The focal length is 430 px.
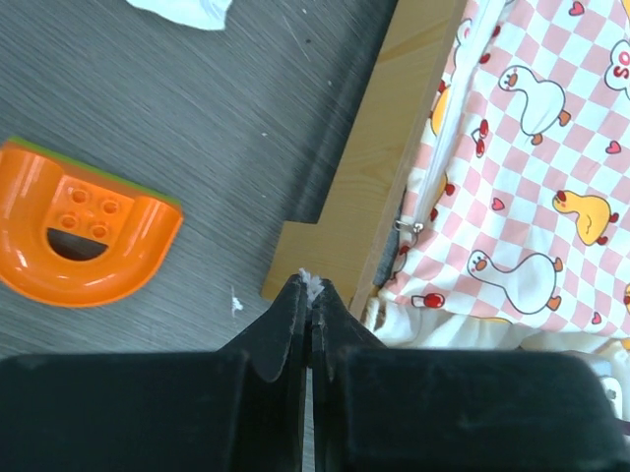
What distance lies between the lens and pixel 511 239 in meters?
0.280

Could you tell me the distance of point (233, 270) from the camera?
0.311 metres

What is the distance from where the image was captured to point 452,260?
275 mm

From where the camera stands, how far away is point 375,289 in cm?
27.2

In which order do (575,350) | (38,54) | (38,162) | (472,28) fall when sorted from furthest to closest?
(575,350) → (472,28) → (38,54) → (38,162)

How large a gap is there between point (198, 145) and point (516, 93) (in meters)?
0.217

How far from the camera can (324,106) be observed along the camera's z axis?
1.114 feet

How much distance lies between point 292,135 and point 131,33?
0.126 metres

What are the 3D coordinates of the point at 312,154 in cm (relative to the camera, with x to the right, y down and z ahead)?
(-0.2, -6.4, 33.7)

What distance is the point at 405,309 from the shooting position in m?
0.266

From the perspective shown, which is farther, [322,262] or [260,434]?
[322,262]

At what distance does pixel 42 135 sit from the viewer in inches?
9.63

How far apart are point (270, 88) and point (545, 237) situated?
0.217 metres

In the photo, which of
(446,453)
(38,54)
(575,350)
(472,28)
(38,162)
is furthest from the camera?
(575,350)

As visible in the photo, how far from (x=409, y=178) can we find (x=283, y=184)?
9.8 centimetres

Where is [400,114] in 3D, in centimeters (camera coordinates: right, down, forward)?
(5.1, -7.3, 25.6)

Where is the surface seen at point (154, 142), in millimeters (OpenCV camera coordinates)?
(-105, -61, 276)

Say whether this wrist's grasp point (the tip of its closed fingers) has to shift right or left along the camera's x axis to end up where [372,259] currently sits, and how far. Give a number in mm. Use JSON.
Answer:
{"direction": "right", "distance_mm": 34}

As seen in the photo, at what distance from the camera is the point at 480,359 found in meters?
0.034

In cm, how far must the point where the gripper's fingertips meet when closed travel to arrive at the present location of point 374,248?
9.3

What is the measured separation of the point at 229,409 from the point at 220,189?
0.918ft

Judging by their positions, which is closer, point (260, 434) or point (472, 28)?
point (260, 434)

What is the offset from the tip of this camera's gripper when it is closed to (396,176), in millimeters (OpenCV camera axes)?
(48, -52, 90)

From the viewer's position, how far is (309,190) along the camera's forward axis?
0.338 m

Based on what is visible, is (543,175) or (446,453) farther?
(543,175)

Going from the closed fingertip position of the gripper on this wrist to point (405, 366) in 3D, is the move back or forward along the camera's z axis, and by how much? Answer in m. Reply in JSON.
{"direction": "back", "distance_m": 0.116}

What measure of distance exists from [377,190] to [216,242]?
124 mm
